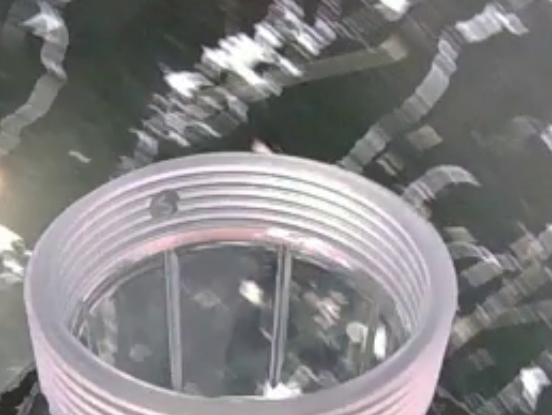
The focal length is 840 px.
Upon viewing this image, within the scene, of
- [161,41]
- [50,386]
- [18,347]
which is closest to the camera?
[50,386]

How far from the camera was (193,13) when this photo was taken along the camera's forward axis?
0.300 metres

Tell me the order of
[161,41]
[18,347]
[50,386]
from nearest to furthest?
[50,386], [18,347], [161,41]

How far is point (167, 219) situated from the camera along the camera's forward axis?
0.133 metres

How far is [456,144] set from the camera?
0.994 ft

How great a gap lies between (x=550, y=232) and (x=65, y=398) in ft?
0.780

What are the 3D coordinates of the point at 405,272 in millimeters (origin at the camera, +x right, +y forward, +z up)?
(18, 120, -9)

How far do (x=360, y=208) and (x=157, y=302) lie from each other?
39 millimetres

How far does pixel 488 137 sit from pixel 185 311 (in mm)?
191

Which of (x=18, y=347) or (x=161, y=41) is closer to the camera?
(x=18, y=347)

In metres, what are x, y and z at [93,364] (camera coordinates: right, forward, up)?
(-0.021, 0.096, -0.018)

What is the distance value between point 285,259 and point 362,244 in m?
0.015

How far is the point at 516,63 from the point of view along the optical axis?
31.1 centimetres

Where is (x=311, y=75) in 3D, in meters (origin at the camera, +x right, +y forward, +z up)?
(0.012, 0.301, 0.046)

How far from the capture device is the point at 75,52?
0.293 meters

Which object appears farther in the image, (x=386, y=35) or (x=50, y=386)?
(x=386, y=35)

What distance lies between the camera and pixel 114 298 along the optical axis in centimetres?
13.3

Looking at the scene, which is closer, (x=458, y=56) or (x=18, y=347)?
(x=18, y=347)

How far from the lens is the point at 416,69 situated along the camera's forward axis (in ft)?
1.004

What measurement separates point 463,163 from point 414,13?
5.7 cm

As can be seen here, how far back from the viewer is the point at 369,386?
0.095 meters

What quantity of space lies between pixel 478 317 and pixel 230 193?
0.182 metres

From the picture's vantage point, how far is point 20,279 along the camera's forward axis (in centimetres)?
27.7
